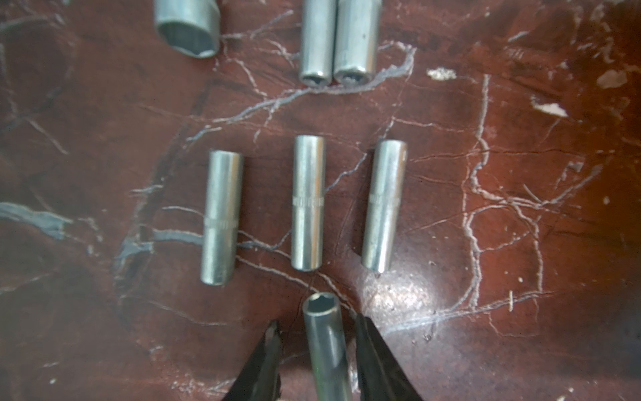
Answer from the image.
What direction, left or right, puts the gripper in line with the long socket at (225, 162)? Answer: left
The long socket at (225, 162): how far above or below the gripper axis, as the wrist camera sees it? Answer: 2.5in up
What advance is still needed to bring the fingertips level with the long socket at (225, 162)? Answer: 0.5in
